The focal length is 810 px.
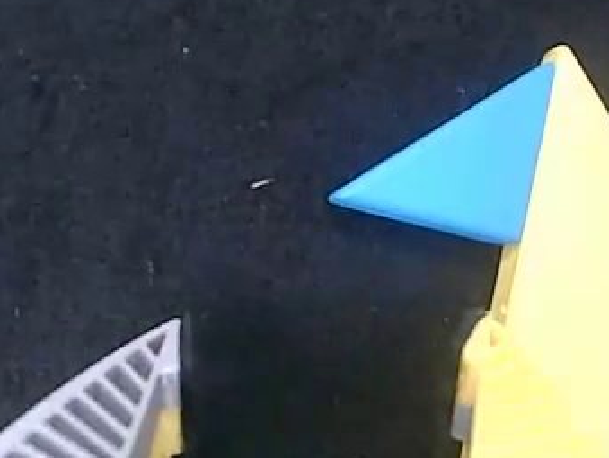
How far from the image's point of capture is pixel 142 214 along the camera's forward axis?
5.52 inches

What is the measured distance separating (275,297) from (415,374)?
0.095 ft

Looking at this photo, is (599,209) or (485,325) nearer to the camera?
(485,325)

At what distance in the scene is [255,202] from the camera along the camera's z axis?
144 mm

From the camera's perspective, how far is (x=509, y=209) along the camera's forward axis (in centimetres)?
15.1

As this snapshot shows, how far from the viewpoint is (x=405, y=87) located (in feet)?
0.49

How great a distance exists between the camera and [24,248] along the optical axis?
0.446 feet

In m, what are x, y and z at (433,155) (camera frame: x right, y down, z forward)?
(0.023, -0.013, 0.148)

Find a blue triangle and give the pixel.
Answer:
(451, 167)

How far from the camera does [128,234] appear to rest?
140 millimetres

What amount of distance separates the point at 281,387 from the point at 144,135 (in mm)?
50

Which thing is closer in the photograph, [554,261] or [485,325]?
[485,325]

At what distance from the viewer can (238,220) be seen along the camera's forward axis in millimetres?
144

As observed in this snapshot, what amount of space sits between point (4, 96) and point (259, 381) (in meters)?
0.07

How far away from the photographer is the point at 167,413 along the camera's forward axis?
0.11 m

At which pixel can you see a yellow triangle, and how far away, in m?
(606, 268), 0.156 m

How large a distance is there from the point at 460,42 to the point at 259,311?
0.06 meters

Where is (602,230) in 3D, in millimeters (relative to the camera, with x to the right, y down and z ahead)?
(55, 0, 156)
